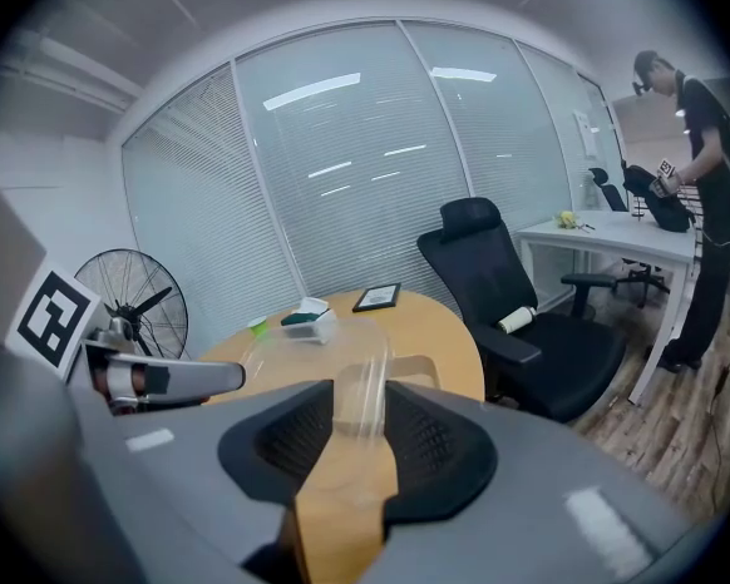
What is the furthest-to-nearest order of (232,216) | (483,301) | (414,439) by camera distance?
(232,216) → (483,301) → (414,439)

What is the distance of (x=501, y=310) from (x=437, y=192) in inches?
27.12

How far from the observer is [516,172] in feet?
3.015

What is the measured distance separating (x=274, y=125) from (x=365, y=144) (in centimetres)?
51.2

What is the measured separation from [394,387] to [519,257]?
1.447m

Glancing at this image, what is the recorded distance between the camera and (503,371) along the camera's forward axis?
18.84 inches

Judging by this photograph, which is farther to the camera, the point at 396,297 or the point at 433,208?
the point at 433,208

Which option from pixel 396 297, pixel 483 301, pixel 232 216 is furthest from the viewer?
pixel 232 216

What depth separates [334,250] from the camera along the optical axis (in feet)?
3.236

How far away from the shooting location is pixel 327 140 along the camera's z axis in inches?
32.26

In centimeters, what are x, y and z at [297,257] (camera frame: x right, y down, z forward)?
(-36.4, -18.8, 98.6)

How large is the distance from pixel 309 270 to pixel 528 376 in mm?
1051

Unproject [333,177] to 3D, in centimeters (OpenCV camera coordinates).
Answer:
(-16.2, -59.1, 87.9)

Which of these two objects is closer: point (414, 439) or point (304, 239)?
point (414, 439)

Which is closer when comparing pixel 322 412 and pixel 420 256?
pixel 322 412

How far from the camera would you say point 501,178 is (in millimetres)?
927

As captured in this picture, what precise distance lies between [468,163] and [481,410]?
1.268 m

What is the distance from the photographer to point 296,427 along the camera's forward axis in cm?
7.4

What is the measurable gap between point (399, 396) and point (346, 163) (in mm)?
1058

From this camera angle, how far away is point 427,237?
0.849 m

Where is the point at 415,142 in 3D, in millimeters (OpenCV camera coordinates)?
(278, -806, 849)

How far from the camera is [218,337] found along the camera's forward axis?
1.068m

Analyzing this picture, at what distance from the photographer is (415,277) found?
3.448ft
